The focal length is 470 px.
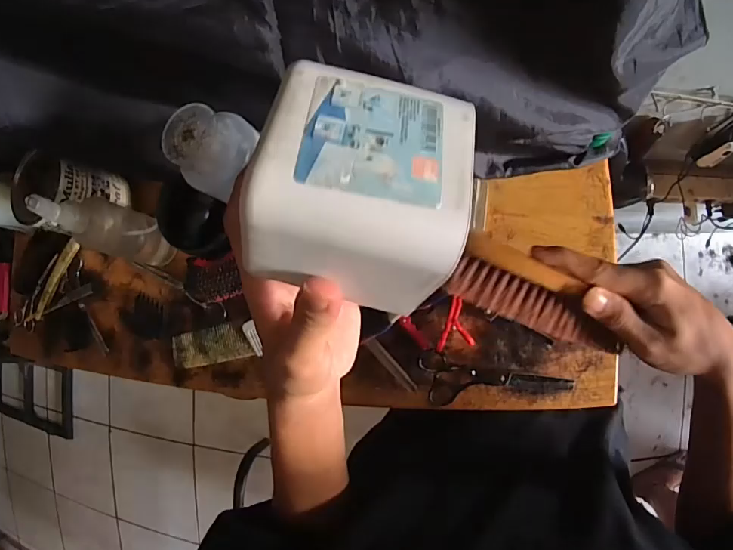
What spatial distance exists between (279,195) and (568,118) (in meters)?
0.25

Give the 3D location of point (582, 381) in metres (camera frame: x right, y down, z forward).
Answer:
(0.206, 0.103, 0.401)

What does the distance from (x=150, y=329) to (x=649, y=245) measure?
131.8 cm

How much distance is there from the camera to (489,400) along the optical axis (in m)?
0.42

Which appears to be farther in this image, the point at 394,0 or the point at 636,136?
the point at 636,136

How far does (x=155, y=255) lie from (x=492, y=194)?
1.214 feet

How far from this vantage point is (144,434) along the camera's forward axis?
1442 mm

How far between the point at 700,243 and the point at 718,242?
0.07 meters

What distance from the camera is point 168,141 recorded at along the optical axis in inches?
11.08

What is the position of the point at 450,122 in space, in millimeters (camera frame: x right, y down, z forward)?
(36, -64, 186)

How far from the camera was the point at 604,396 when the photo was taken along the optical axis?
39.6 centimetres

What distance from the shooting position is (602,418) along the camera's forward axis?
1.355ft

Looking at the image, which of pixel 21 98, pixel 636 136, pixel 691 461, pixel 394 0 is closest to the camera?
pixel 394 0

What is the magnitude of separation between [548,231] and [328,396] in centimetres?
26.5

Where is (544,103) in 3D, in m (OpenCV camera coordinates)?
(0.131, -0.122, 0.302)

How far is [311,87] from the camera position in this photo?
176 millimetres

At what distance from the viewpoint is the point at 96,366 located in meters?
0.50

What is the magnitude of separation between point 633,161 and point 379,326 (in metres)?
0.48

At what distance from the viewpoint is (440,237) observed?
0.17m

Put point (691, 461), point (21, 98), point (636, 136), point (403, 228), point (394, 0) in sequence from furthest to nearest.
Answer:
1. point (636, 136)
2. point (691, 461)
3. point (21, 98)
4. point (394, 0)
5. point (403, 228)

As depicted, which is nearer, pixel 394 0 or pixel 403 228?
pixel 403 228

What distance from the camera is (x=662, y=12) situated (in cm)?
20.8
